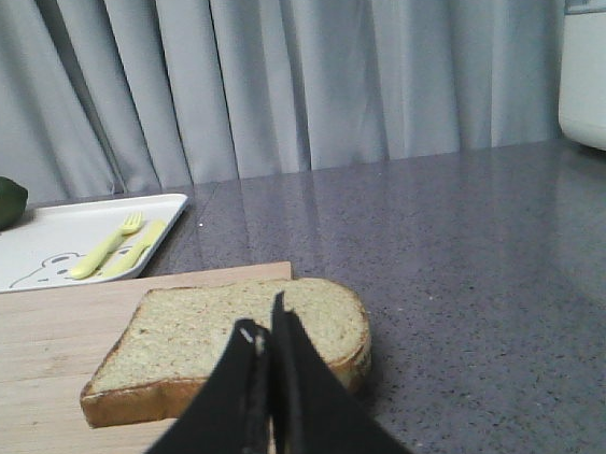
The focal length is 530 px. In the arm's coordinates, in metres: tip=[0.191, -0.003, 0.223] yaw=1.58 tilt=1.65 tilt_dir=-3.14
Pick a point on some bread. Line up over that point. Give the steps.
Bread: at (152, 372)
Going straight down, the gripper lands: below the image
Offset right in the image ≈ -0.070 m
Offset up in the image ≈ 0.127 m
Image right, in the arm's axes = (cos(yaw), sin(yaw)) = (cos(1.58), sin(1.58)) = (-0.009, 1.000)
Image up, in the arm's axes = (-sin(yaw), cos(yaw)) = (-1.000, -0.009)
Move = offset right × image right + offset up × image up = -0.070 × (-0.009, 1.000) + 0.127 × (-1.000, -0.009) = (-0.126, -0.071) m
Goal = tip + move = (0.191, -0.003) + (-0.126, -0.071) = (0.065, -0.074) m
Distance to move = √((-0.126)² + (-0.071)²) = 0.145 m
Already lined up (within 0.02 m)? 0.145 ≥ 0.02, so no
